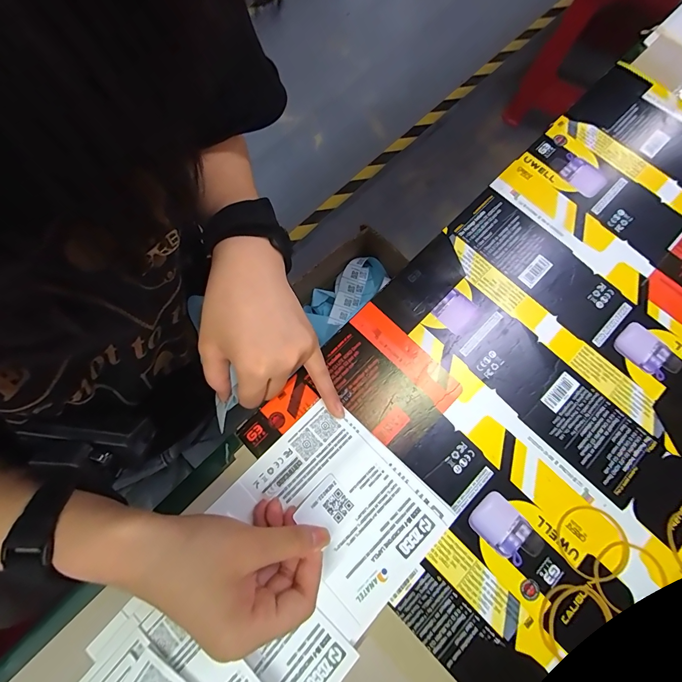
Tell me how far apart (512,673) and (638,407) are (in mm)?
200

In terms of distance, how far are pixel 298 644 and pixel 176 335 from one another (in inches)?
8.54

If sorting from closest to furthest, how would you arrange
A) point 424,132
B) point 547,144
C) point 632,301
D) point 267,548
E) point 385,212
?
point 267,548, point 632,301, point 547,144, point 385,212, point 424,132

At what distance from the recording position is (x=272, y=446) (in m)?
0.26

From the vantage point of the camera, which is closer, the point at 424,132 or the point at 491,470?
the point at 491,470

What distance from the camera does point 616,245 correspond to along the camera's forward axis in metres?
0.31

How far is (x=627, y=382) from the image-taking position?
275 mm

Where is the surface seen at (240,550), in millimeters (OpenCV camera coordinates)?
(-53, 110, 191)

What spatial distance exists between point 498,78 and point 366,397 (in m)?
1.52

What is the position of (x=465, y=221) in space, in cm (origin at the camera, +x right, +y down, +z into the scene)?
(10.6, -10.2, 31.1)

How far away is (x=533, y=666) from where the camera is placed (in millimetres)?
228

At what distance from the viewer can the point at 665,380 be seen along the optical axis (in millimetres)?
274

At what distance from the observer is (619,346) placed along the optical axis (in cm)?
28.4

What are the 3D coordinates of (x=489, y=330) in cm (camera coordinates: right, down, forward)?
(11.7, -0.8, 28.6)

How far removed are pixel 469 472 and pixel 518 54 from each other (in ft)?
5.14

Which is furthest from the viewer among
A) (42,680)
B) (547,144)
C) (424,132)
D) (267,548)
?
(424,132)

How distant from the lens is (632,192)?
1.049 feet

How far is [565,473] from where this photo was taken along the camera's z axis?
0.26 meters

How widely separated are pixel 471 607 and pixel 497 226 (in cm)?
28.5

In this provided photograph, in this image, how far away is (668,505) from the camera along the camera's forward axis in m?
0.25

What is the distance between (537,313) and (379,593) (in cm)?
23.2

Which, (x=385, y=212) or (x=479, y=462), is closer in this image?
(x=479, y=462)

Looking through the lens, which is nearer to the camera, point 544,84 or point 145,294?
point 145,294
